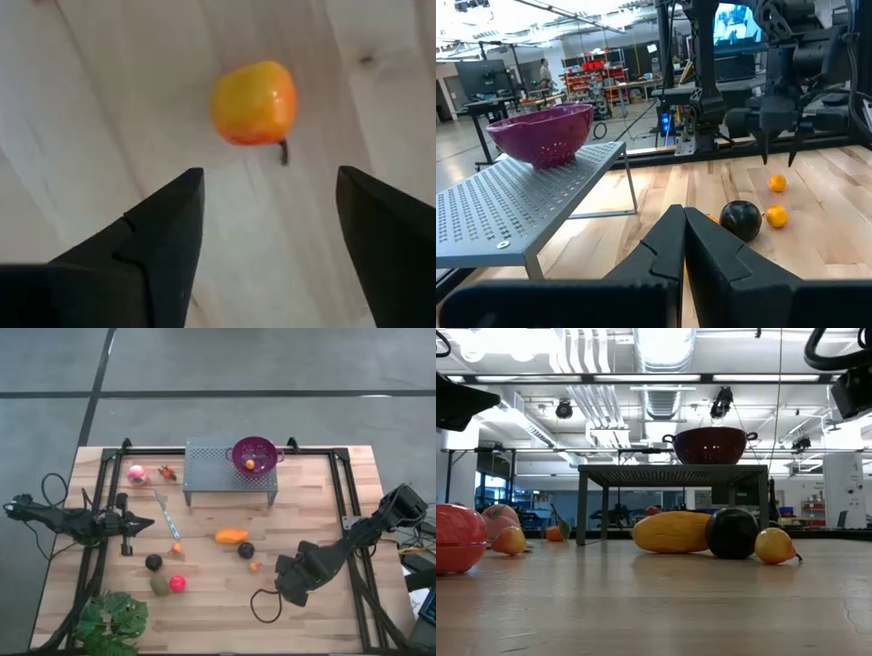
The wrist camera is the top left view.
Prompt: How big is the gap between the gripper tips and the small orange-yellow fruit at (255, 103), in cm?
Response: 2.9

